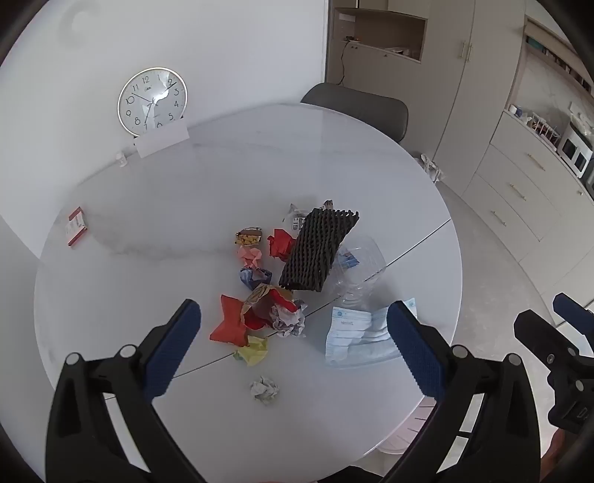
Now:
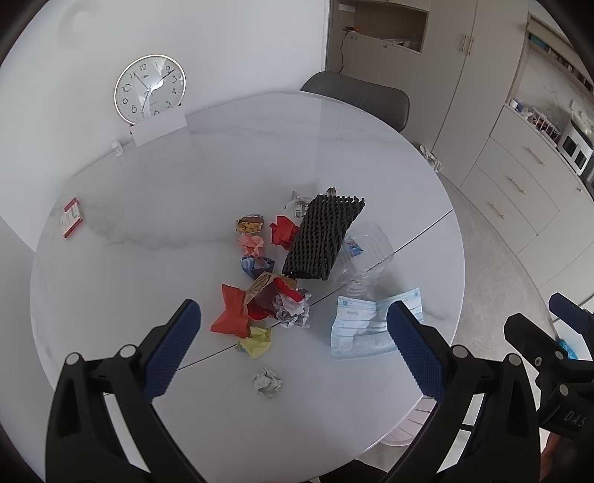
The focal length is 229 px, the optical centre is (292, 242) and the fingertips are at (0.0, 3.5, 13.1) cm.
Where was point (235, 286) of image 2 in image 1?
[234, 297]
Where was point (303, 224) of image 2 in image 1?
[300, 237]
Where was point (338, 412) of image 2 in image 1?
[333, 419]
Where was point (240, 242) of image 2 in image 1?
[239, 254]
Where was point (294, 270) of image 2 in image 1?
[290, 281]
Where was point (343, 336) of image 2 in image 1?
[338, 345]
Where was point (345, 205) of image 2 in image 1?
[339, 219]
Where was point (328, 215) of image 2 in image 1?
[323, 228]
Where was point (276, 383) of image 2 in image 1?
[272, 390]
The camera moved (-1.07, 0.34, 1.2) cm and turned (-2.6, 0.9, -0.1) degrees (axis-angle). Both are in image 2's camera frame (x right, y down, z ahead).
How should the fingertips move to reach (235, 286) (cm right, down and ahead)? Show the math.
Match in image 1: (234, 297)
Lens distortion: small
With the camera's turn undone = (234, 297) rotated by (2.6, -0.9, 0.1) degrees = (231, 286)
Disparity in x = 231 - 235 = -4 px, too small to triangulate
Estimated depth: about 35.2 cm
Right of the camera: about -9.1 cm
Down from the camera: about 7.0 cm
Offset = (right, down, depth) - fingertips = (-9.1, 7.0, 35.2) - (0.0, 3.5, 13.1) = (-9.1, 3.5, 22.1) cm
Would the fingertips close on that exact spot? no
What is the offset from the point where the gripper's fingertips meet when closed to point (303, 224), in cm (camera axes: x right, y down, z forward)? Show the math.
Match in image 1: (300, 237)
Lens distortion: small
With the camera's turn undone = (300, 237) rotated by (2.6, -0.9, 0.1) degrees = (296, 227)
Disparity in x = 296 - 303 = -7 px, too small to triangulate
Estimated depth: about 34.2 cm
Right of the camera = (x - centre x) * depth / focal length = (303 - 292) * 34.2 / 229 = 1.6 cm
Down from the camera = (y - centre y) * depth / focal length = (224 - 242) * 34.2 / 229 = -2.7 cm
Offset = (right, down, depth) - fingertips = (1.6, -2.7, 34.2) - (0.0, 3.5, 13.1) = (1.6, -6.2, 21.1) cm
Would the fingertips close on that exact spot? no
